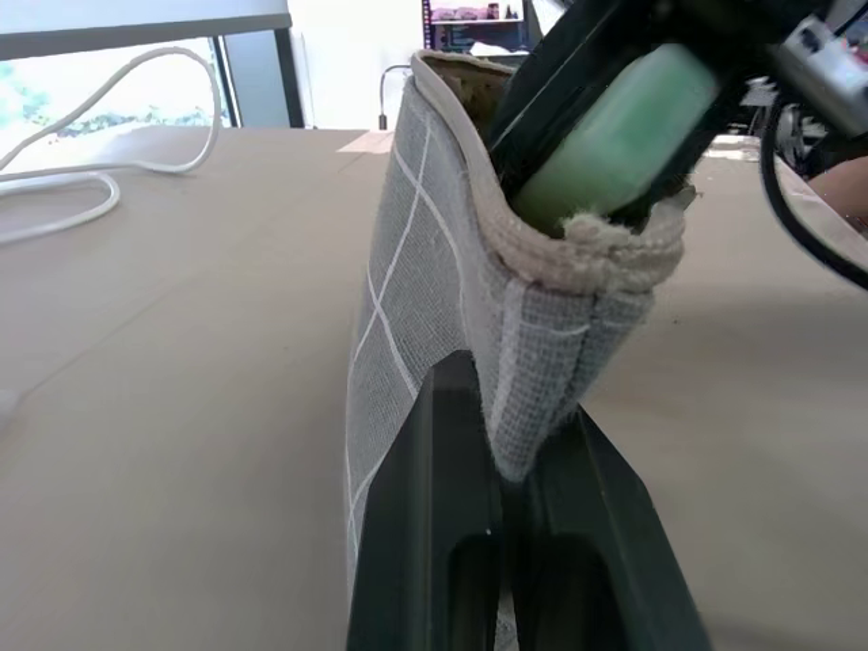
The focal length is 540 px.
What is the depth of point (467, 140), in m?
0.079
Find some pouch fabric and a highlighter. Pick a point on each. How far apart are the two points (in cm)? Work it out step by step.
Pouch fabric: at (543, 353), depth ≈ 5.8 cm
Highlighter: at (617, 136), depth ≈ 7.6 cm
Offset in the image plane ≈ 3.4 cm
Depth offset = 7.6 - 5.8 = 1.8 cm
Straight-line distance = √(offset in the image plane² + depth offset²) = √(3.4² + 1.8²) = 3.8 cm
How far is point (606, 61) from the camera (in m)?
0.085
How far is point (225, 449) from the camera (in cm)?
18.7
